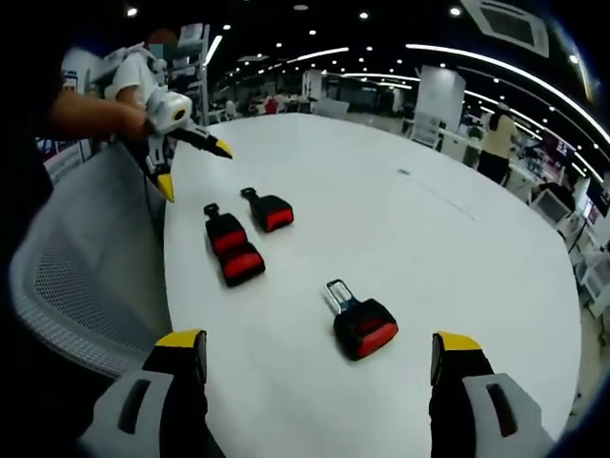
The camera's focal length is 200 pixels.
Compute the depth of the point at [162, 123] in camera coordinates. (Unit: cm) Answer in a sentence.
From the viewpoint of this photo, the point at [162, 123] is 23.6 cm away.
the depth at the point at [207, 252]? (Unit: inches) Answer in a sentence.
The camera sees the point at [207, 252] at a depth of 10.5 in.
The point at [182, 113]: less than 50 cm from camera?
Yes
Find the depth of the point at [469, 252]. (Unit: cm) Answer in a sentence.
The range from the camera to the point at [469, 252] is 28.7 cm.
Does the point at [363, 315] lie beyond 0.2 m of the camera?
No
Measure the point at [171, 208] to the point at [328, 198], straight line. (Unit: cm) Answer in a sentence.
The vector from the point at [171, 208] to the point at [328, 198] has a length of 33.7 cm.
